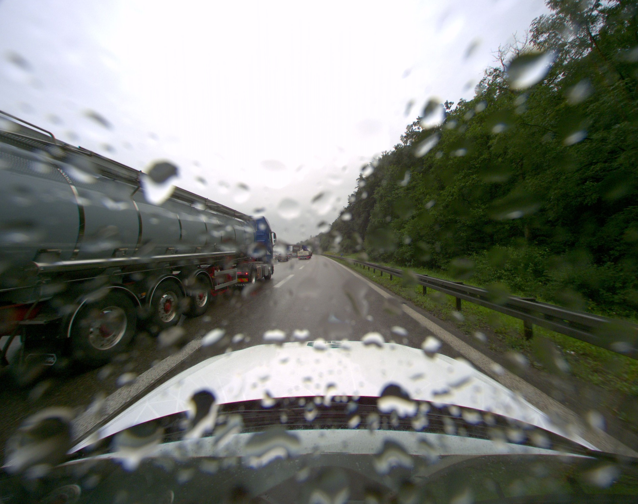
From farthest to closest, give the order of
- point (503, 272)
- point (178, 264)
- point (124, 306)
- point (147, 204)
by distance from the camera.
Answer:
point (503, 272) → point (178, 264) → point (147, 204) → point (124, 306)

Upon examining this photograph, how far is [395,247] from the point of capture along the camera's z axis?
2791 cm

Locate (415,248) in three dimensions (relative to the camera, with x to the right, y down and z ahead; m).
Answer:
(7.98, -0.17, 20.77)

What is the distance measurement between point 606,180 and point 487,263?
5.26 meters

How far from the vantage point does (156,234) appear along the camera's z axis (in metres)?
4.84

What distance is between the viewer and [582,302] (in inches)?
308

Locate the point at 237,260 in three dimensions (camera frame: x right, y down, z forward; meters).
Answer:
(-3.84, 0.46, 10.65)

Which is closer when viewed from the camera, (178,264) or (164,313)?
(164,313)

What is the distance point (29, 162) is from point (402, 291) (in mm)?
8908

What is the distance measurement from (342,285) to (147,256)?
770cm

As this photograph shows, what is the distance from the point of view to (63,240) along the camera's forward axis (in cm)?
312

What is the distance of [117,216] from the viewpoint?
390cm

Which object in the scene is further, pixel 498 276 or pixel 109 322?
pixel 498 276

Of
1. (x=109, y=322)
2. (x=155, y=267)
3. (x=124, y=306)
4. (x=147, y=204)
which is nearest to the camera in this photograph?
(x=109, y=322)

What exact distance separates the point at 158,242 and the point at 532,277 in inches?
498

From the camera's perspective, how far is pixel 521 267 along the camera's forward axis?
9.87 meters

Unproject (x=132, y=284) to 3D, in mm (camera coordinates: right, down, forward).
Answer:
(-3586, 629, 4489)

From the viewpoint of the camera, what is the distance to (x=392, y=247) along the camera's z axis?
1140 inches

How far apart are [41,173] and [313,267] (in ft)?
69.8

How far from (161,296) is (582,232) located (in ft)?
79.8

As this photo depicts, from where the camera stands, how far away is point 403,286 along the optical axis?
9.73m

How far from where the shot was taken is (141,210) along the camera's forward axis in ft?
14.6

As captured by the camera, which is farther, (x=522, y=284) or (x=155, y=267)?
(x=522, y=284)
